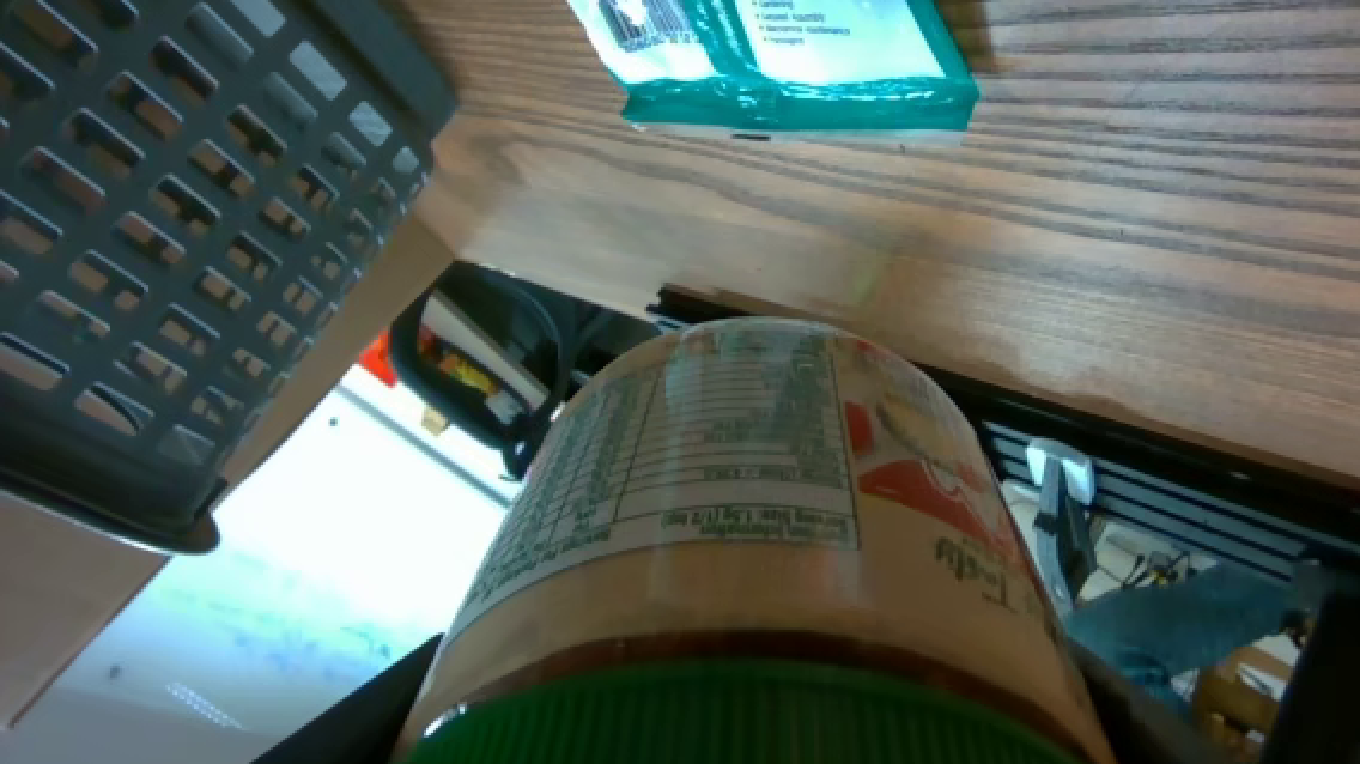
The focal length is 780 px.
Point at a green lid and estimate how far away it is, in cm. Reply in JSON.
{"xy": [683, 738], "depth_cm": 5.4}
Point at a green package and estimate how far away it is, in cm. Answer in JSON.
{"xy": [753, 44], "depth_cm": 23.5}
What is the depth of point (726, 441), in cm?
8.0
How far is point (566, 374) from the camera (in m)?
2.091
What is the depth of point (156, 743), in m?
2.311
